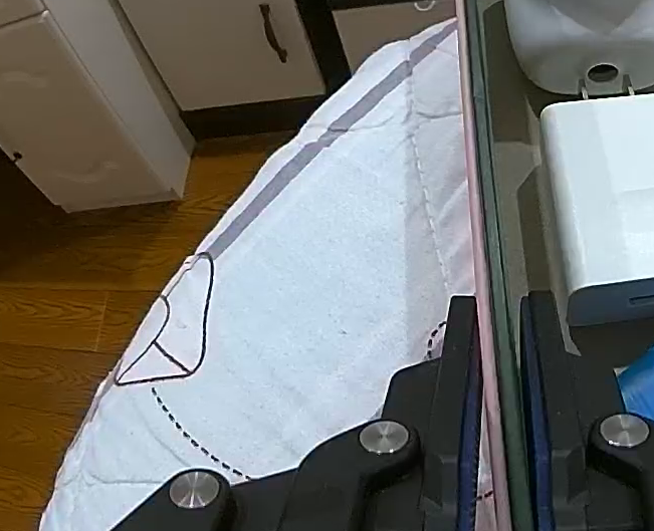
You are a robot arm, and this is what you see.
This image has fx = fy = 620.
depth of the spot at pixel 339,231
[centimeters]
16.6
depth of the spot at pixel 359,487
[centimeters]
7.6
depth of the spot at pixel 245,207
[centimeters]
18.1
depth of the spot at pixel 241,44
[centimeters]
97.0
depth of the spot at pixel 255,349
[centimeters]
15.5
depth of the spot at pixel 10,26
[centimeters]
76.7
